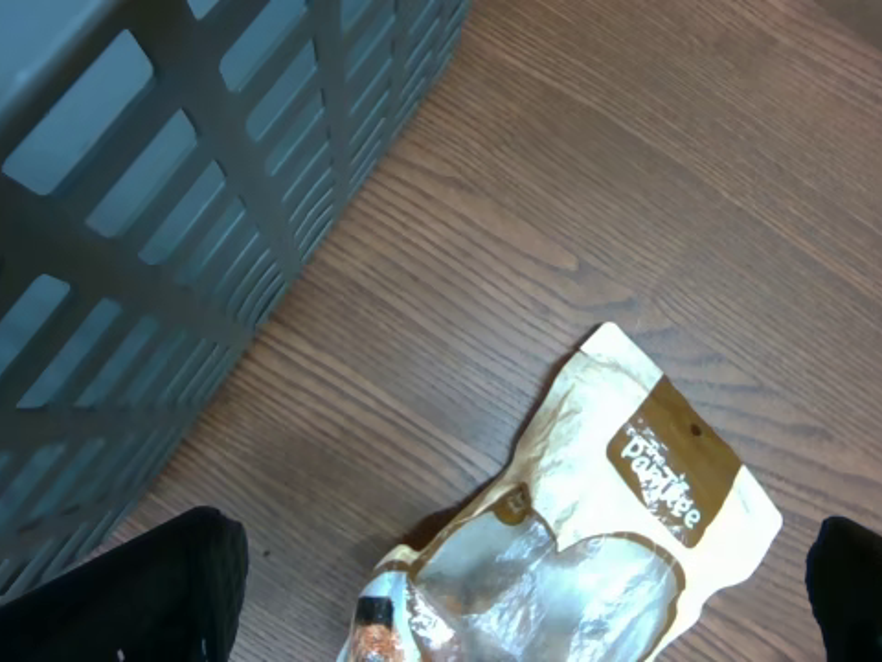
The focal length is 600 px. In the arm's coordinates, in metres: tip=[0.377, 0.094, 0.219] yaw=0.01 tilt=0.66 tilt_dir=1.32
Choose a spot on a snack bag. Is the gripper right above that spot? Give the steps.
Snack bag: at (623, 521)
Spot straight below the gripper: (432, 470)
Gap right in the image ≈ 0.093 m
Gap up in the image ≈ -0.022 m
Image right, in the arm's axes = (cos(yaw), sin(yaw)) = (cos(0.01), sin(0.01)) = (1.000, 0.010)
Image up, in the arm's axes = (-sin(yaw), cos(yaw)) = (-0.010, 1.000)
Move = gap right · image right + gap up · image up = 0.093 · (1.000, 0.010) + (-0.022) · (-0.010, 1.000) = (0.093, -0.021) m
New position = tip + move = (0.377, 0.094) + (0.093, -0.021) = (0.470, 0.073) m
Length of the move = √(0.093² + (-0.021)²) = 0.095 m
Lined up (within 0.02 m)? 0.095 ≥ 0.02, so no
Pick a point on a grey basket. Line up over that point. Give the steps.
Grey basket: at (149, 171)
Spot straight below the gripper: (432, 470)
Gap right in the image ≈ -0.066 m
Gap up in the image ≈ 0.065 m
Image right, in the arm's axes = (cos(yaw), sin(yaw)) = (cos(0.01), sin(0.01)) = (1.000, 0.010)
Image up, in the arm's axes = (-sin(yaw), cos(yaw)) = (-0.010, 1.000)
Move = gap right · image right + gap up · image up = -0.066 · (1.000, 0.010) + 0.065 · (-0.010, 1.000) = (-0.067, 0.064) m
New position = tip + move = (0.377, 0.094) + (-0.067, 0.064) = (0.310, 0.158) m
Length of the move = √((-0.067)² + 0.064²) = 0.093 m
Already lined up (within 0.02 m)? 0.093 ≥ 0.02, so no
